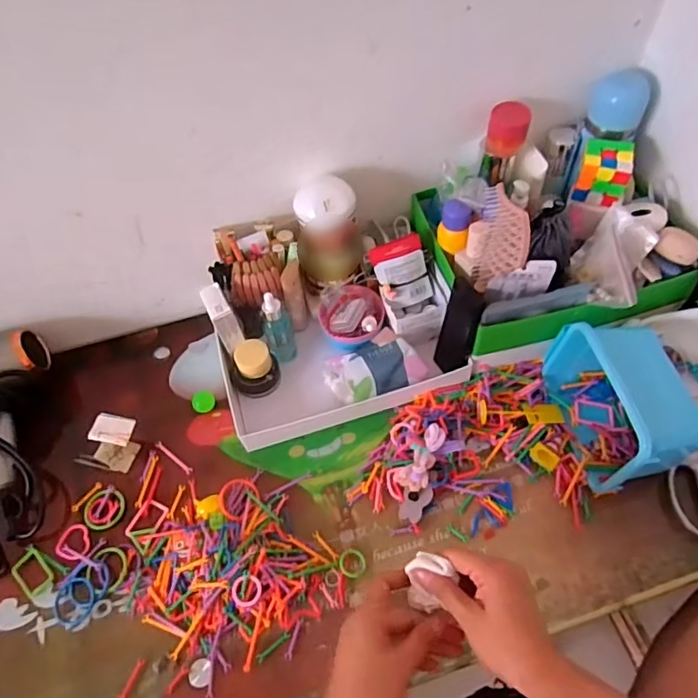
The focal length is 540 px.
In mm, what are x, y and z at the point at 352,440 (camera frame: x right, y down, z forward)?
(4, 114, 673)

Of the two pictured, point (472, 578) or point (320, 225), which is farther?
point (320, 225)

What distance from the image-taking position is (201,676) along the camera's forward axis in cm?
54.2

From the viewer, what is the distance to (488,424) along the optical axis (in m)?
0.66

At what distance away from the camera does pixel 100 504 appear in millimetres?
636

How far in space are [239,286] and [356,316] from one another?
14.9 cm

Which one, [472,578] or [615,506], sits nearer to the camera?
[472,578]

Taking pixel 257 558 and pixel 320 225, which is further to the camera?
pixel 320 225

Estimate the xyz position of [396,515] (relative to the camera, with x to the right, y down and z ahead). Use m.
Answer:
(0.054, 0.191, 0.622)

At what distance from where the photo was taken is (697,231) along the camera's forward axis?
64.1 cm

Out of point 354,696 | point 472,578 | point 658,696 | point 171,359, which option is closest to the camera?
point 354,696

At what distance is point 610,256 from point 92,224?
0.59 metres

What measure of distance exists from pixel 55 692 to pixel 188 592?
153 mm

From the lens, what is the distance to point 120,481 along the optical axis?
651 millimetres

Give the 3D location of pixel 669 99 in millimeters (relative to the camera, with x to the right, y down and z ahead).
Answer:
(365, -284, 616)

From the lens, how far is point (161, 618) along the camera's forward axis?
0.57 meters

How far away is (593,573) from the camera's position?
0.57 m

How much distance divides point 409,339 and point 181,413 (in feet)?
1.02

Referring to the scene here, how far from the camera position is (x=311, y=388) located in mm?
699

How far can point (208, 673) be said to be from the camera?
0.54 metres

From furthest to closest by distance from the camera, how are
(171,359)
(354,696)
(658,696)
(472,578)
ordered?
(171,359), (658,696), (472,578), (354,696)

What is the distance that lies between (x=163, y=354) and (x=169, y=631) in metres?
0.35

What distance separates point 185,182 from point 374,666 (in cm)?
51.5
